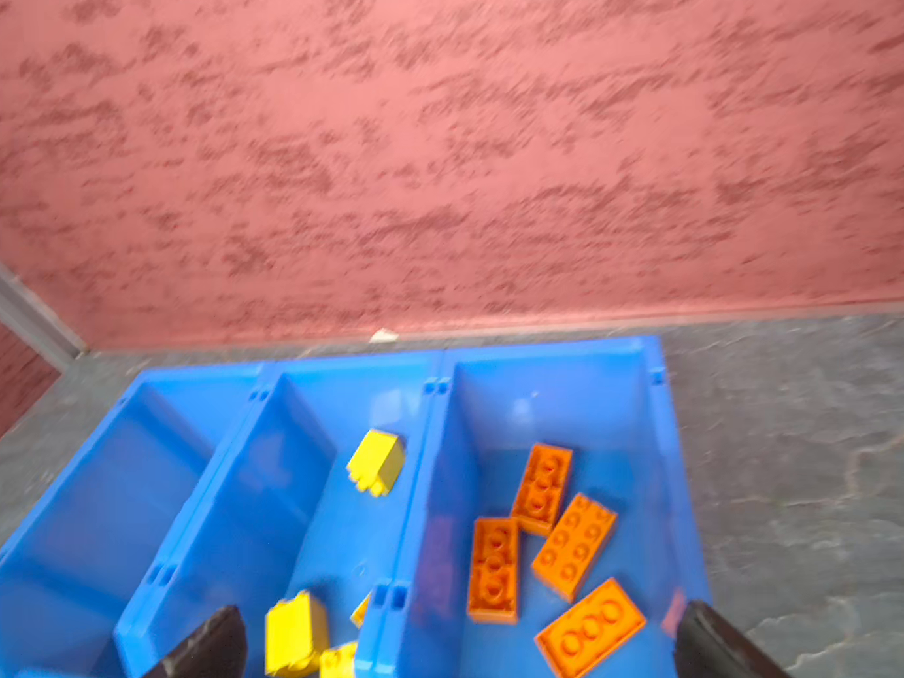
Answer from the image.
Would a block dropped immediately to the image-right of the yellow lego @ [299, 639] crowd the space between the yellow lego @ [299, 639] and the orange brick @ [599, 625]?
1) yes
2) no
1
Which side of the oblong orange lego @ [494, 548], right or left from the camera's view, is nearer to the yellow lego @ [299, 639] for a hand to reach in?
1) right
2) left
2
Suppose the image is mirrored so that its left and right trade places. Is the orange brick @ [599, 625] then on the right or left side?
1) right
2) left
2
